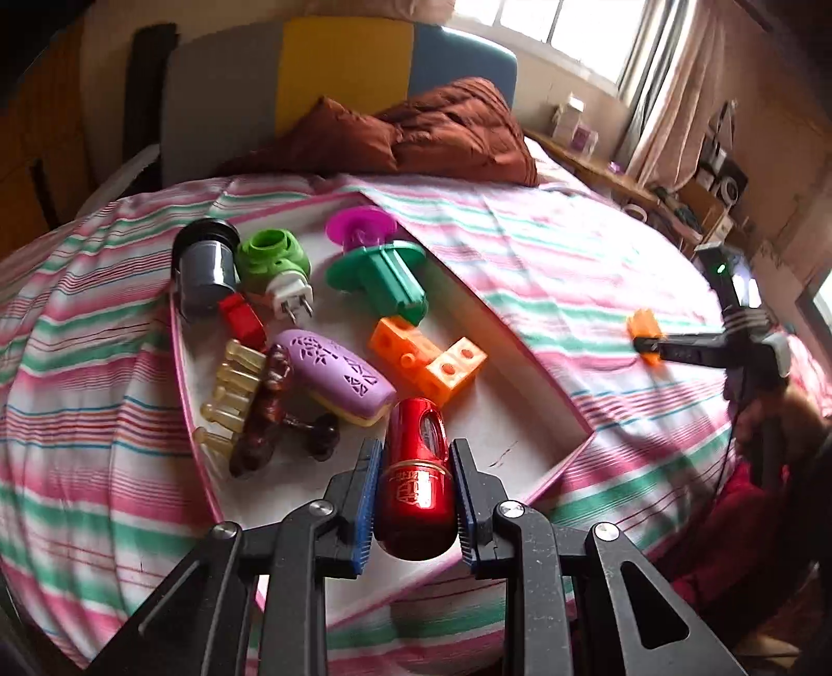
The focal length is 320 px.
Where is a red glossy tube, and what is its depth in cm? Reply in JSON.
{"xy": [414, 527], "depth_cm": 8.3}
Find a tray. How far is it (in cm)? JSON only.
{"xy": [524, 430], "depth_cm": 18.7}
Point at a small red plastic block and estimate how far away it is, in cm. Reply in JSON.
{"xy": [244, 322], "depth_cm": 16.1}
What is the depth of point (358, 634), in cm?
11.0
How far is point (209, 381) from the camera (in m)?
0.168
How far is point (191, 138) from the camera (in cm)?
58.1
